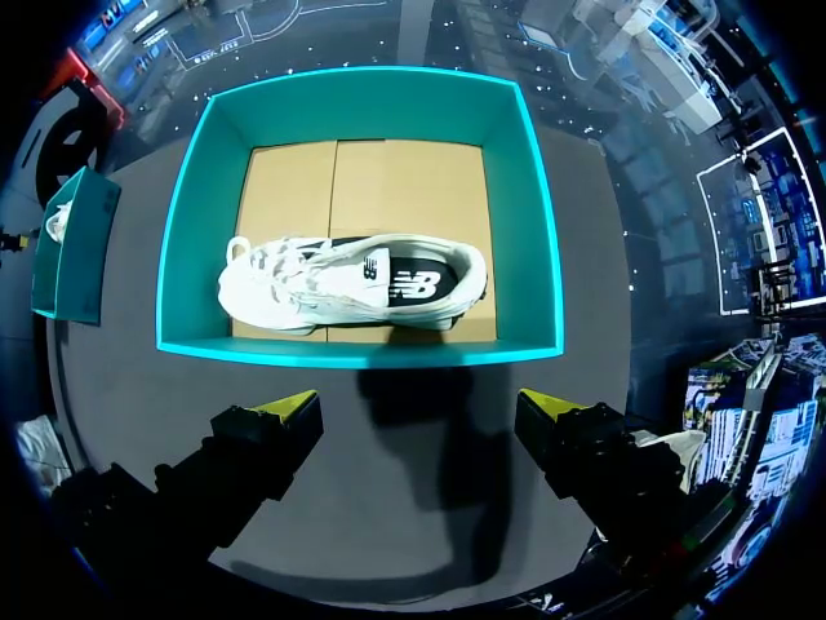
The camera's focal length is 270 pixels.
**Starting at the black insole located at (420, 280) and applying the offset to the shoe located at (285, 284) twice, on which side of the shoe do you land, left or right?
1. right 2. left**
2

**If I drag the black insole straight toward the shoe, which way does it move in the image, right or left?
1. right 2. left**
2

**Working up from the photo's lower edge, would the black insole be met later than the teal shoebox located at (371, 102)?
1. yes 2. no**
2

